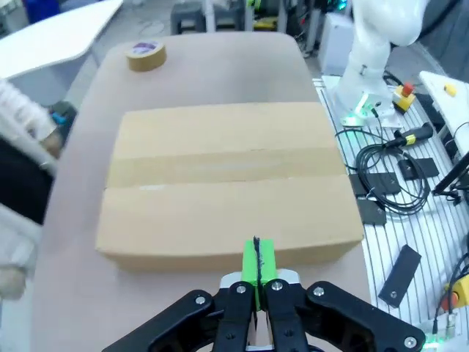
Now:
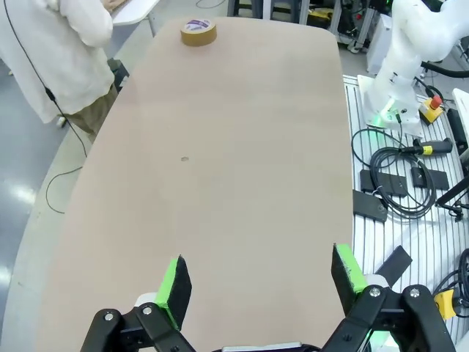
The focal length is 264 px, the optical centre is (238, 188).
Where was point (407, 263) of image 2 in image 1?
[417, 260]
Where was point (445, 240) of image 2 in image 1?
[447, 226]
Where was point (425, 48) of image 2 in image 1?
[395, 33]
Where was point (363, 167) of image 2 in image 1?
[350, 172]
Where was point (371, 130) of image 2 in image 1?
[348, 131]
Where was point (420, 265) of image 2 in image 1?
[429, 258]
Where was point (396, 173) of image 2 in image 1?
[384, 170]
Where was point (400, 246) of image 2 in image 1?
[406, 245]
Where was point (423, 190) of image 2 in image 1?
[414, 181]
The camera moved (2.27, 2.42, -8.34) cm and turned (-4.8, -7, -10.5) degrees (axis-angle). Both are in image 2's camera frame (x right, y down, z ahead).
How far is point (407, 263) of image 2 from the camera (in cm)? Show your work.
Same point in image 1: (417, 260)
Lens distortion: too large to triangulate
Estimated depth ≈ 56.6 cm
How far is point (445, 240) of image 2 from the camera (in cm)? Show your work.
Same point in image 1: (447, 226)
Lens distortion: too large to triangulate
Estimated depth ≈ 59.6 cm
